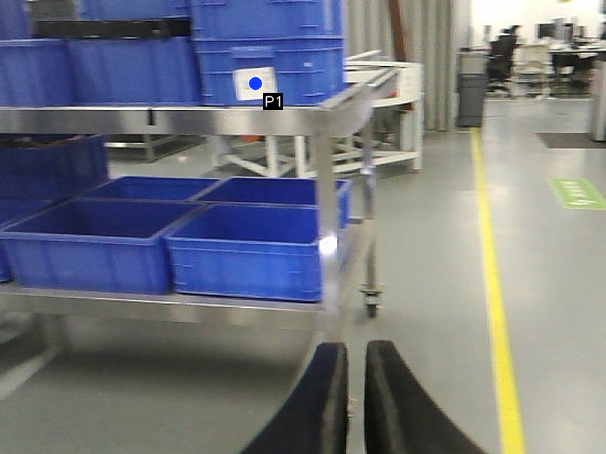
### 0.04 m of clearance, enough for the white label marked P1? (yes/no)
no

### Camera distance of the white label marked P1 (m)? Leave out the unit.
1.37

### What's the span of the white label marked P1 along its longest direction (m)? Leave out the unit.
0.11

